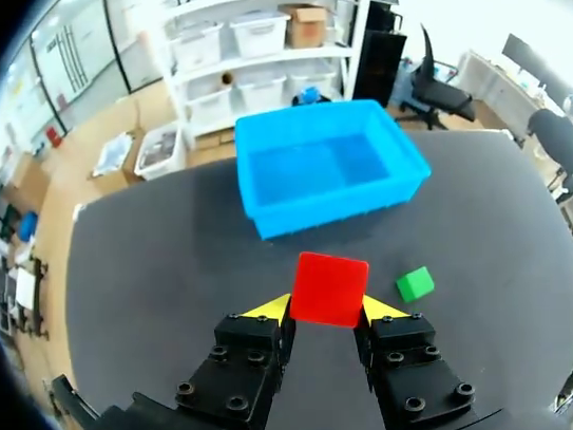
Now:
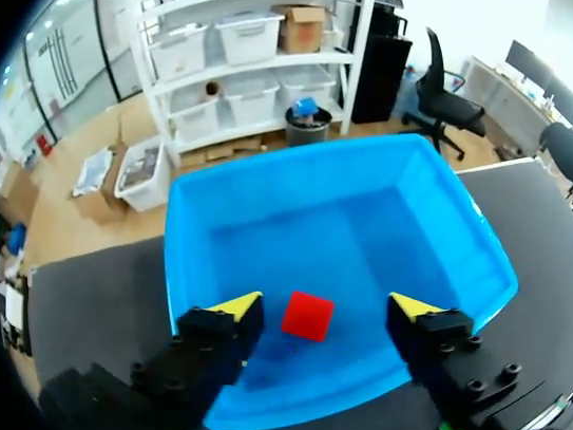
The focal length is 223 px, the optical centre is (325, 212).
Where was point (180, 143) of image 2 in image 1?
[197, 127]
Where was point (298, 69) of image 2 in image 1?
[303, 62]
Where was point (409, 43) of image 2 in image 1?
[404, 37]
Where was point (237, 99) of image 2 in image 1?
[249, 88]
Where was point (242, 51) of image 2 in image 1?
[253, 46]
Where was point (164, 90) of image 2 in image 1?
[183, 80]
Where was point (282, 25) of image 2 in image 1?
[288, 24]
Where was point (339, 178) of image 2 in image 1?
[326, 125]
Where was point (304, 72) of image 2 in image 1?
[309, 64]
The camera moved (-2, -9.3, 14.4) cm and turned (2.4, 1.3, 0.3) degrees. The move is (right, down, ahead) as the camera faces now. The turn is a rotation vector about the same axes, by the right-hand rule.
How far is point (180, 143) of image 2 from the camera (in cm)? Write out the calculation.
In image 1: (197, 127)
Lens distortion: too large to triangulate
Depth ≈ 109.0 cm
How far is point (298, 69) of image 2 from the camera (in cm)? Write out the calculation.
In image 1: (303, 62)
Lens distortion: too large to triangulate
Depth ≈ 118.7 cm
